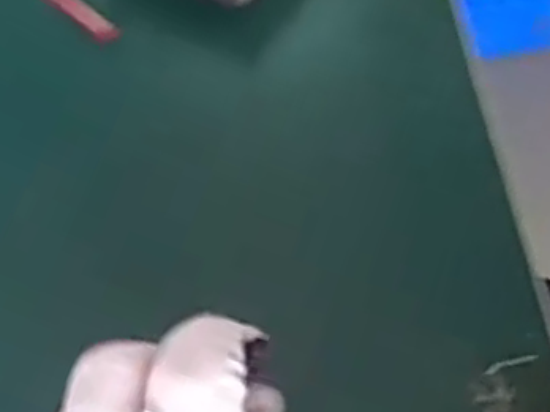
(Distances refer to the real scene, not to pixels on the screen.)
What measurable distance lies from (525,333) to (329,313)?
0.332 feet

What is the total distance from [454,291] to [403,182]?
2.41 inches

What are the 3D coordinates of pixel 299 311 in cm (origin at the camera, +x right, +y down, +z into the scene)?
(1.4, 5.5, 55.2)

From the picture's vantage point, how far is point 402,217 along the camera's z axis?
1.723 feet

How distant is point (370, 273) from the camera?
53.8cm

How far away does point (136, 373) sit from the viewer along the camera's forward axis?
23.7cm

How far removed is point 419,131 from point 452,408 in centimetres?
14.2

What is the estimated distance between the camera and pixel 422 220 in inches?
20.58

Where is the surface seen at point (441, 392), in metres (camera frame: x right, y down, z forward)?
(0.085, 0.095, 0.535)

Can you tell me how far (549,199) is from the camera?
1224 mm

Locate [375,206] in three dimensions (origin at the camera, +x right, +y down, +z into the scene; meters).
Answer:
(0.051, 0.000, 0.528)

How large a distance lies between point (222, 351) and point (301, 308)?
31.2 centimetres

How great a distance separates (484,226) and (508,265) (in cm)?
2.3

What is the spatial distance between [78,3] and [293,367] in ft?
0.751

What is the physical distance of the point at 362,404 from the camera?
1.786ft

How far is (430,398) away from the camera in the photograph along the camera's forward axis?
537mm

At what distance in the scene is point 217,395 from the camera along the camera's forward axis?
23.0 centimetres

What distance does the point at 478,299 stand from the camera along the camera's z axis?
52.0 centimetres
